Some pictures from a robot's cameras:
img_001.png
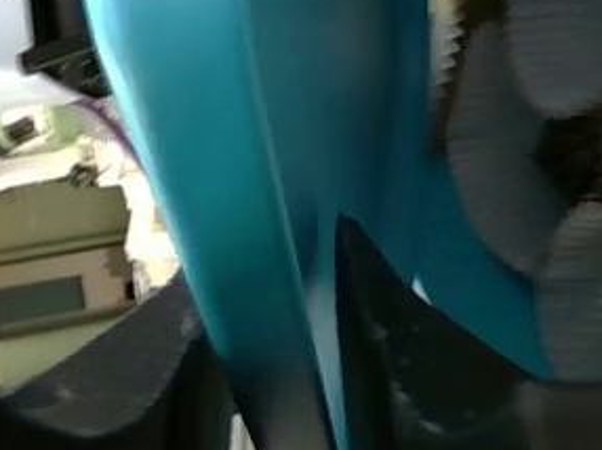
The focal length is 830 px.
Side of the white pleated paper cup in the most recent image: right.
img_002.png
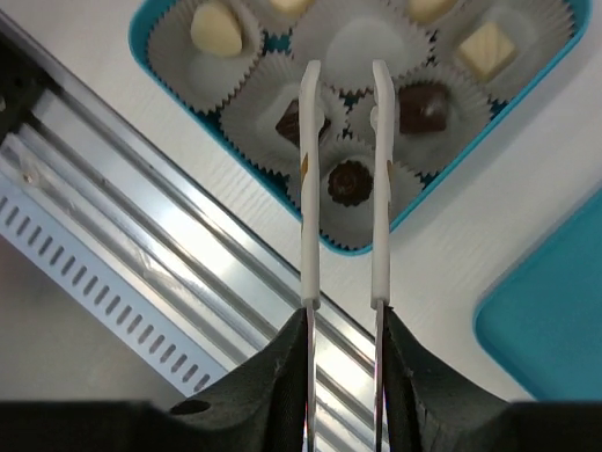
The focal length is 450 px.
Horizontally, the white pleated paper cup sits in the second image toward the left.
